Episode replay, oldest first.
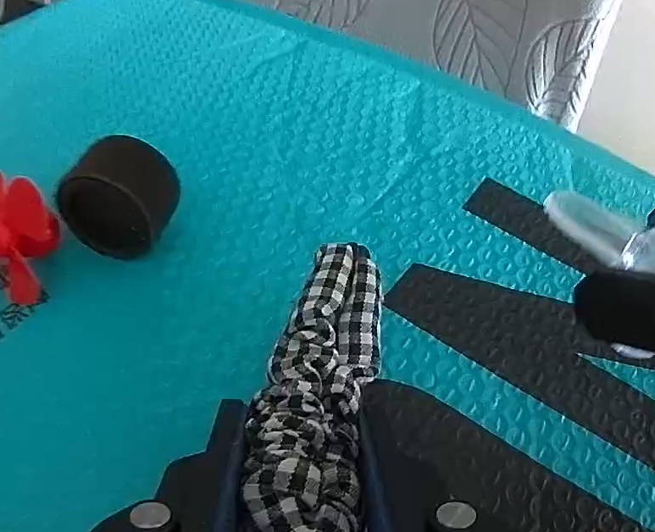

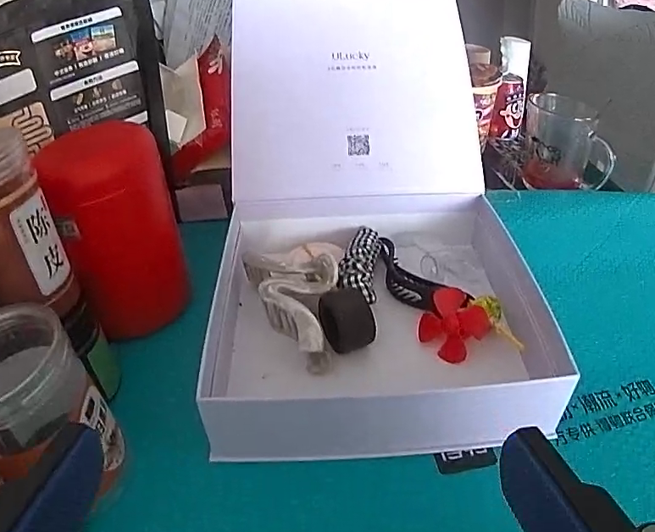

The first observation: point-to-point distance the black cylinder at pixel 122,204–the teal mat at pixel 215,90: 0.13 m
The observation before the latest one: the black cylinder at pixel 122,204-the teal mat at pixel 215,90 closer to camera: the black cylinder
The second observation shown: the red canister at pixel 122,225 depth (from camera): 0.34 m
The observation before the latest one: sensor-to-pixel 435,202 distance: 0.21 m
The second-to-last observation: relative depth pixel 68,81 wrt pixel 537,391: 0.12 m
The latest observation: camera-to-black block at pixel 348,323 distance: 0.35 m
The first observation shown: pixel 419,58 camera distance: 0.41 m
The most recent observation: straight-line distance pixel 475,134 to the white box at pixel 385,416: 0.28 m
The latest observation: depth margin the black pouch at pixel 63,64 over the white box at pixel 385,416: 0.10 m
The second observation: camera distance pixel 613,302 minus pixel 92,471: 0.30 m
